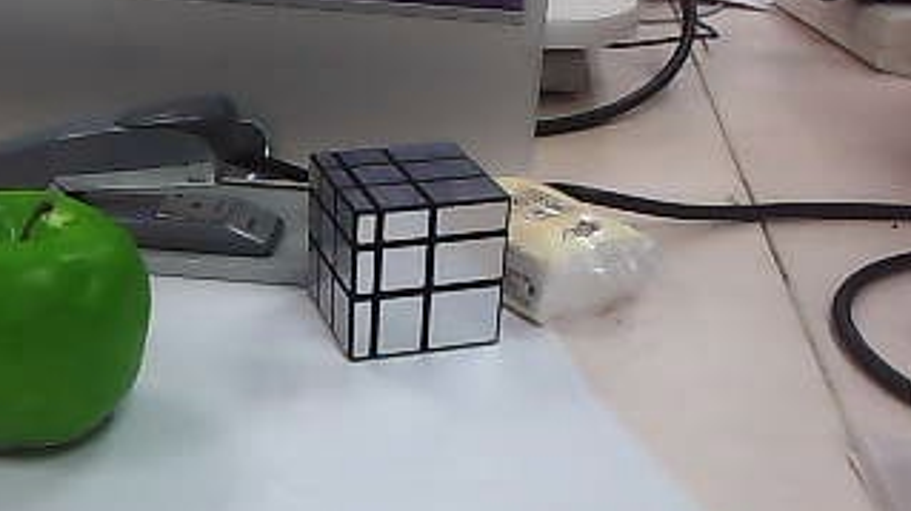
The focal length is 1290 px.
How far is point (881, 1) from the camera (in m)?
0.783
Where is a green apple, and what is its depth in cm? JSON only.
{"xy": [9, 292], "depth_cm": 36.8}
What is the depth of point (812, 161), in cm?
64.6
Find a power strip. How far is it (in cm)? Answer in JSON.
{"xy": [903, 38], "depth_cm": 76.6}
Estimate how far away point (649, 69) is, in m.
0.761
